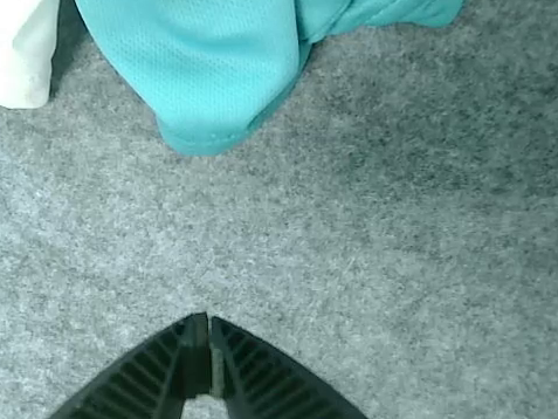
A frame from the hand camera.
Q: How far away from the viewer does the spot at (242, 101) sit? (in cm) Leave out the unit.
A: 15.9
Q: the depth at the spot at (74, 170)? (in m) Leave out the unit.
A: 0.193
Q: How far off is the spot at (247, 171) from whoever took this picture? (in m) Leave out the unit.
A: 0.193
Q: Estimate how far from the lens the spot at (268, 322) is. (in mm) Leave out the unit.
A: 207
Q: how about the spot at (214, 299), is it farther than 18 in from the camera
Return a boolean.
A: false
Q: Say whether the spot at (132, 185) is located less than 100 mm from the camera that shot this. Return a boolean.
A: false
